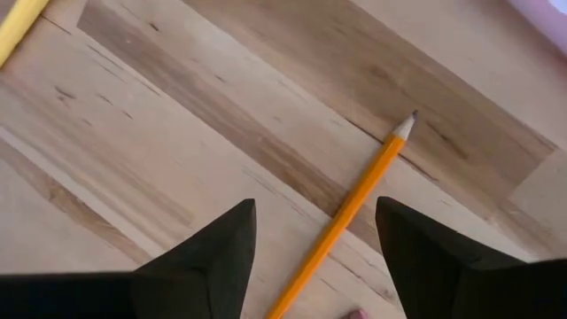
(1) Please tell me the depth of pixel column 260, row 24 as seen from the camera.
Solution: Around 13.6 centimeters.
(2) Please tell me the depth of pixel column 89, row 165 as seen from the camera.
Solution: Around 16.7 centimeters.
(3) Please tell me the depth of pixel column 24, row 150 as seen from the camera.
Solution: Around 17.4 centimeters.
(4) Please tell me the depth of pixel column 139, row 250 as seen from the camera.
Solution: Around 17.1 centimeters.
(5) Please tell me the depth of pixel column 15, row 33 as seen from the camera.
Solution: Around 15.6 centimeters.
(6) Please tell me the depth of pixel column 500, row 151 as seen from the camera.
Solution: Around 12.6 centimeters.
